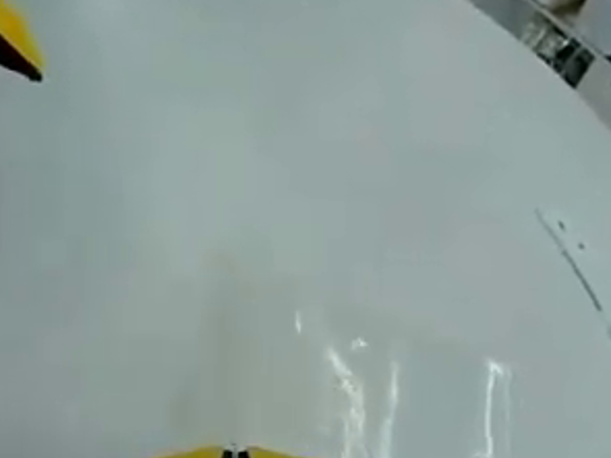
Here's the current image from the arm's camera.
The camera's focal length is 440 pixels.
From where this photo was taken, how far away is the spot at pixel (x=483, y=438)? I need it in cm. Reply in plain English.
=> The distance between the lens and the spot at pixel (x=483, y=438) is 23.8 centimetres.
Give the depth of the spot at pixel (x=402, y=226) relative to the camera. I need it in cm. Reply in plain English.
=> The range from the camera to the spot at pixel (x=402, y=226) is 33.3 centimetres.
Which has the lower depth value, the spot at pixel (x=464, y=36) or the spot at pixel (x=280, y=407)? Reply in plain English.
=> In the comparison between the spot at pixel (x=464, y=36) and the spot at pixel (x=280, y=407), the closer to the camera is the spot at pixel (x=280, y=407).
